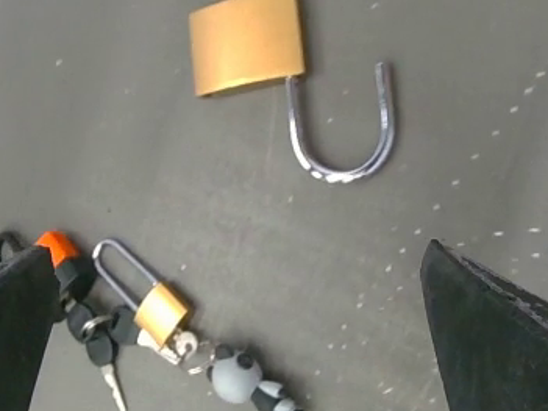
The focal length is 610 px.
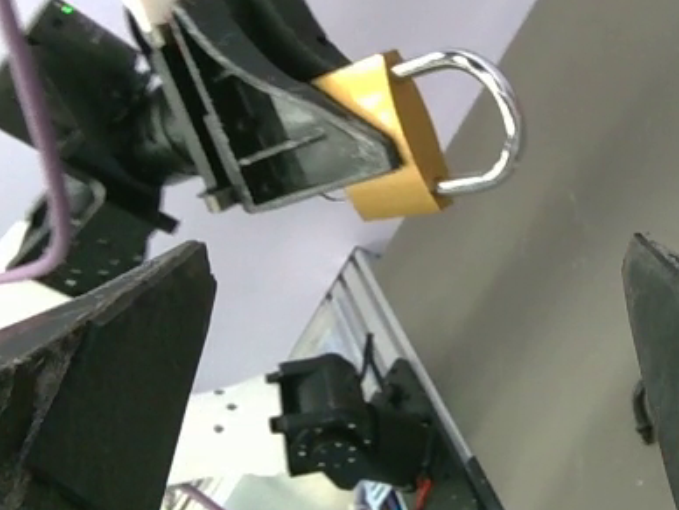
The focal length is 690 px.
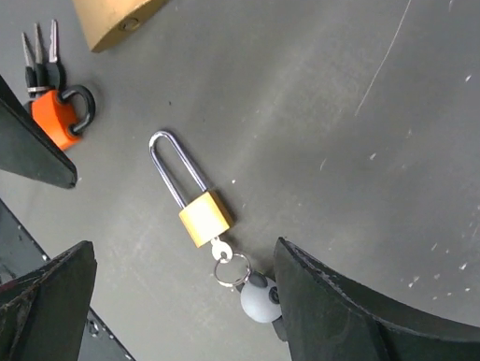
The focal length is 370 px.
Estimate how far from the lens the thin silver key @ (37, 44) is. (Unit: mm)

293 mm

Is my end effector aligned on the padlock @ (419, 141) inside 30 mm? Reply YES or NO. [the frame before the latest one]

NO

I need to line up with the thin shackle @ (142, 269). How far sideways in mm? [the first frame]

left 64 mm

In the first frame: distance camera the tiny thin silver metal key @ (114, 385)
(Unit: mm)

377 mm

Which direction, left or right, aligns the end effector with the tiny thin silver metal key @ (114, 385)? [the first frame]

left

